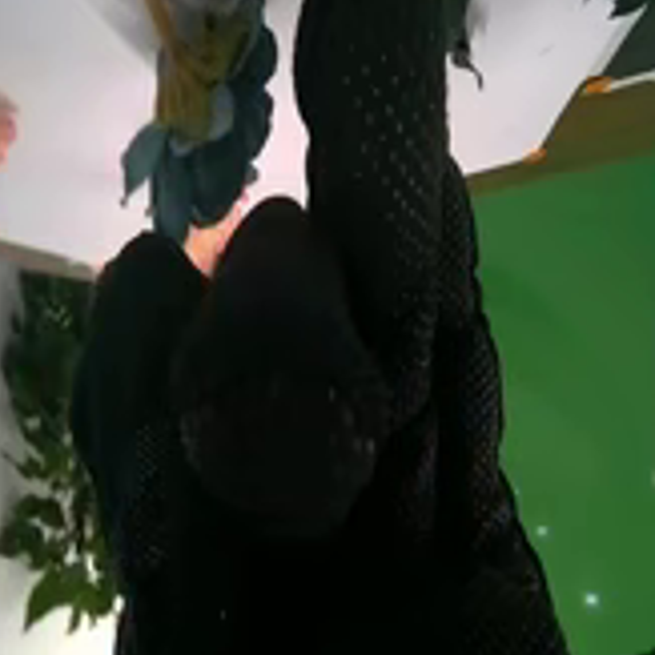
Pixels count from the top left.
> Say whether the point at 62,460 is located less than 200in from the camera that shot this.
yep
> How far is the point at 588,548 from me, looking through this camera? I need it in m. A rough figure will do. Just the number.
1.15
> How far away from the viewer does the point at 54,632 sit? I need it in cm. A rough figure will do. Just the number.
312
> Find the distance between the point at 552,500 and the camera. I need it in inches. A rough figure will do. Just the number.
46
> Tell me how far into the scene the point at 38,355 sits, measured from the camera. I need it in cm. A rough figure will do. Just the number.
277
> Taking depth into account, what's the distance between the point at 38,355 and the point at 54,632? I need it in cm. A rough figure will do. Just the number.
113
